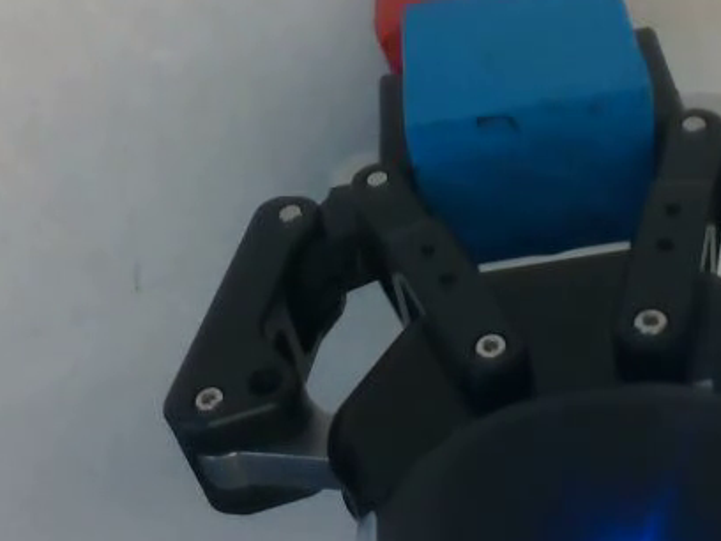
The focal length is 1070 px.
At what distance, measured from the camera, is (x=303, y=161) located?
0.344 meters

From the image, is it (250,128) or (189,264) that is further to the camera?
(189,264)

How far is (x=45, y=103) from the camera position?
333 mm

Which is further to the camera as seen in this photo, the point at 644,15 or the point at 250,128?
the point at 250,128

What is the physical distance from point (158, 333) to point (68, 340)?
0.111 feet

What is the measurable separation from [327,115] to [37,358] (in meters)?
0.157

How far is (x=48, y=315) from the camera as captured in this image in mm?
394

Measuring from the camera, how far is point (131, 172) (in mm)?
349

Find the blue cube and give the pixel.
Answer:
[525, 115]

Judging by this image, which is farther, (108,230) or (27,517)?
(27,517)

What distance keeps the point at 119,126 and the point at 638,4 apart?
0.528 feet

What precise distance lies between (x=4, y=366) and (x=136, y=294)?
0.067 m

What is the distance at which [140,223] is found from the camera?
0.363 meters

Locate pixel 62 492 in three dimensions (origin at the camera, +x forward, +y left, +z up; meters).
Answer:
(0.465, 0.126, -0.094)

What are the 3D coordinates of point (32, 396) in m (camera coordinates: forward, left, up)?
(0.424, 0.127, -0.049)

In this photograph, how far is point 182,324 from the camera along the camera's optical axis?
395mm

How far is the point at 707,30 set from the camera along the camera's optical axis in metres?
0.310

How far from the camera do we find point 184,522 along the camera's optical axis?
478 millimetres
